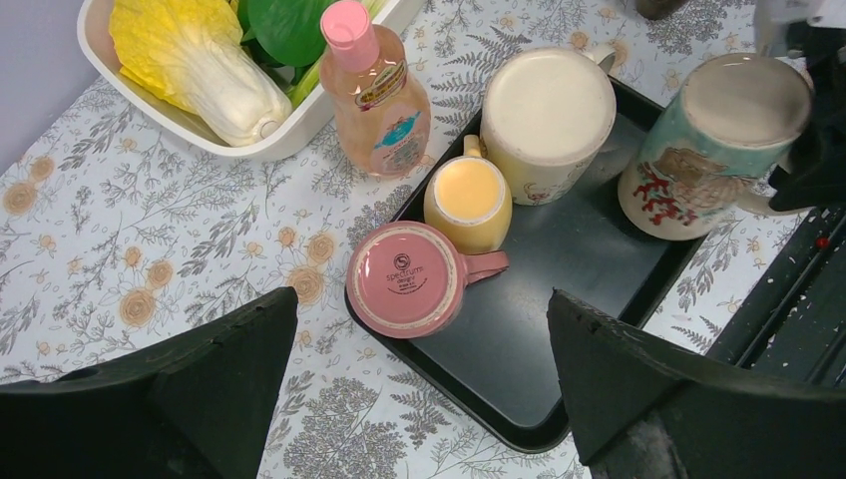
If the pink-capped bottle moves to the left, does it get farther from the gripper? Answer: Yep.
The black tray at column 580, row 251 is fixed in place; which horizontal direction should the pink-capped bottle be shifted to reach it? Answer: Right.
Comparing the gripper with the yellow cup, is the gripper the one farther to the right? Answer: Nope.
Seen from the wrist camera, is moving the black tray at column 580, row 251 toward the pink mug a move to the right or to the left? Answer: Left.
